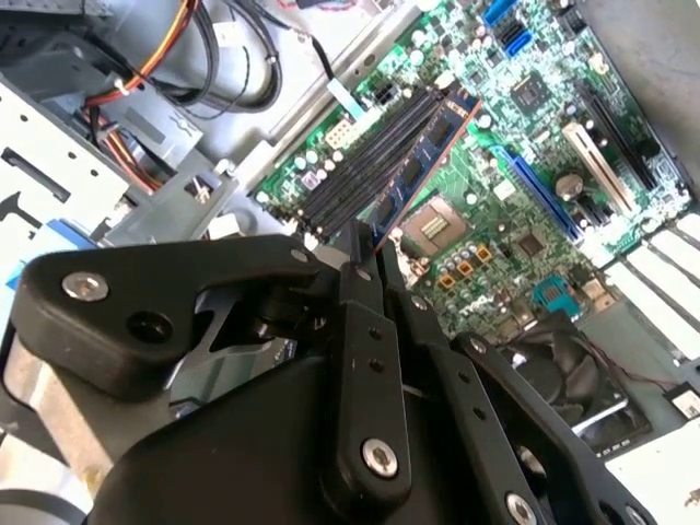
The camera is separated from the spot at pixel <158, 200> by twenty-five centimetres.
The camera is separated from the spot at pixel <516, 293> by thirty-seven centimetres.
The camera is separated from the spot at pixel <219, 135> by thirty-two centimetres.
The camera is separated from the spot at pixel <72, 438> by six centimetres.
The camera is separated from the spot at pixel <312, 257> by twelve centimetres.
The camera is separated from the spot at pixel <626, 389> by twenty-seven centimetres.
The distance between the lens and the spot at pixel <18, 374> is seven centimetres.
